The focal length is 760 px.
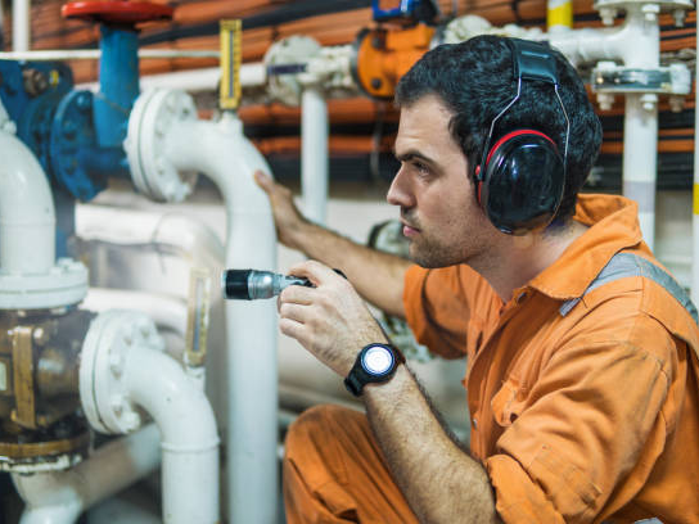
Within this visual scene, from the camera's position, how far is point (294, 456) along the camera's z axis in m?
1.30

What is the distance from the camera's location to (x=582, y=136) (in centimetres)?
102

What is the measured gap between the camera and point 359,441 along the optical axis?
52.2 inches

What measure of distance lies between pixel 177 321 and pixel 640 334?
45.7 inches

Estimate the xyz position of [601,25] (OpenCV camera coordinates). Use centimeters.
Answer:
(47, -44, 141)

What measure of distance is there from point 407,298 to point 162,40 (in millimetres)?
1347

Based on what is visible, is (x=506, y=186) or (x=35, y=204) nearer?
(x=506, y=186)

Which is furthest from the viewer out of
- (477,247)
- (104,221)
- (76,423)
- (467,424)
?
(104,221)

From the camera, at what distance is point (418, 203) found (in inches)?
41.7

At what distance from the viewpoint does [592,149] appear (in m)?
1.05

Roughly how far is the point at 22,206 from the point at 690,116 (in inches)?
44.6

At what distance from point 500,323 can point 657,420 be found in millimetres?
274

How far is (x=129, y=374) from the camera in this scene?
4.13 feet

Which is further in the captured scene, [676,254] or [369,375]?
[676,254]

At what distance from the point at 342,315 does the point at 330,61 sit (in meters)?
0.77

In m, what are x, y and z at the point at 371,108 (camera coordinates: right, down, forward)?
(0.05, -0.36, 1.78)

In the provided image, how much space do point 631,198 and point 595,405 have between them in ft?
1.74

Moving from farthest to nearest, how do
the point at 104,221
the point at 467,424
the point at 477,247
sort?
the point at 104,221 > the point at 467,424 > the point at 477,247

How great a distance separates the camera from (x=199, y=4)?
217cm

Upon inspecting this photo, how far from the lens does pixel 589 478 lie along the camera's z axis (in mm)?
823

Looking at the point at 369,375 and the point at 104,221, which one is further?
the point at 104,221

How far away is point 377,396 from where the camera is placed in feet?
3.01

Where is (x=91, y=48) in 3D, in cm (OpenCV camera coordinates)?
(-85, -70, 248)
